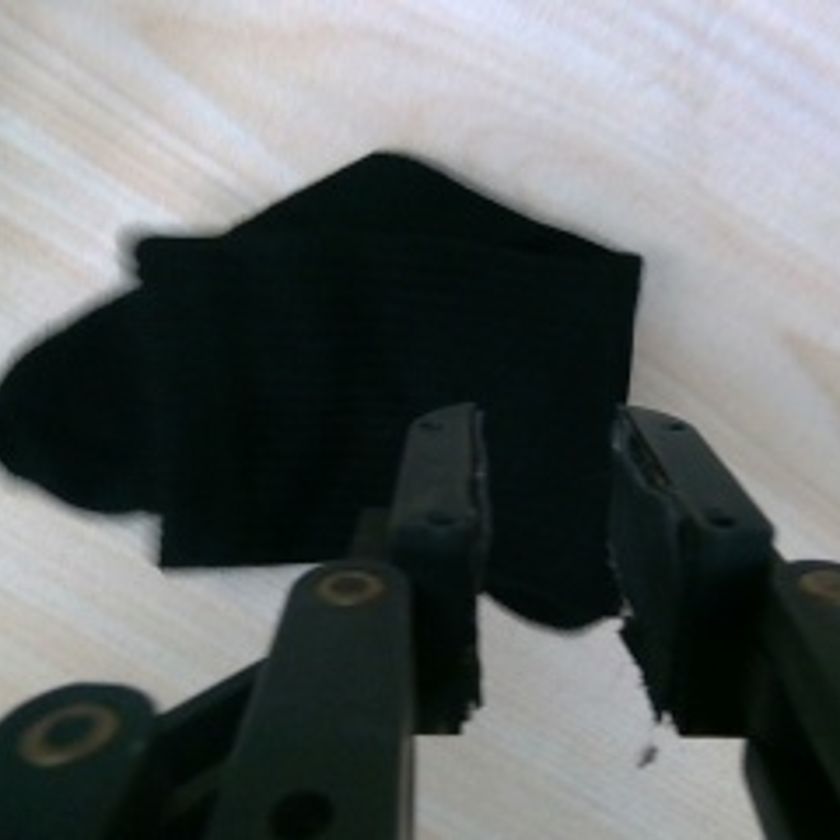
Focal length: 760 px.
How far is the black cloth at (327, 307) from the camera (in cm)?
17.5
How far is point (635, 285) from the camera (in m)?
0.164
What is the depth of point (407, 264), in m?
0.166
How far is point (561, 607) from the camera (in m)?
0.178
